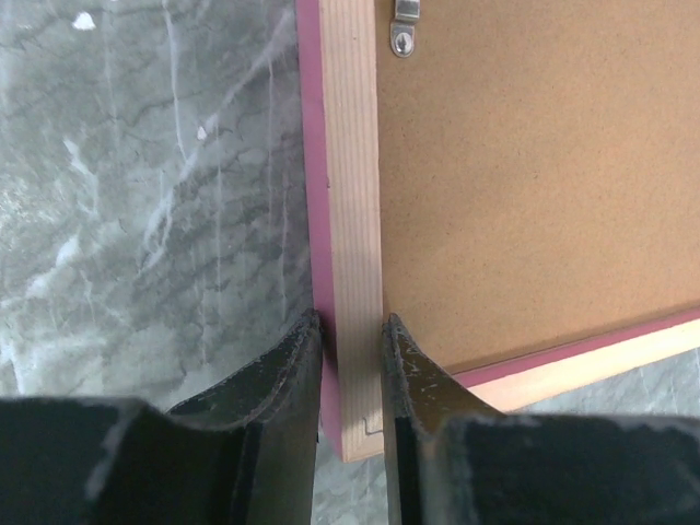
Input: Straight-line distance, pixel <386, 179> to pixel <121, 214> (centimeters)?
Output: Roughly 7.6 centimeters.
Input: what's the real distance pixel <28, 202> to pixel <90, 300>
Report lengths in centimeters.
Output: Roughly 2.8 centimeters.
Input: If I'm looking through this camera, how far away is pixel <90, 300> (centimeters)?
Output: Roughly 12.9 centimeters.
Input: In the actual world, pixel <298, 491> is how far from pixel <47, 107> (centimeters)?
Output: Roughly 10.8 centimeters.
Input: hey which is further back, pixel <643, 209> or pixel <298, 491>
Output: Pixel <643, 209>.
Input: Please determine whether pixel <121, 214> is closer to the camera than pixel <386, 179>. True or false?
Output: True.
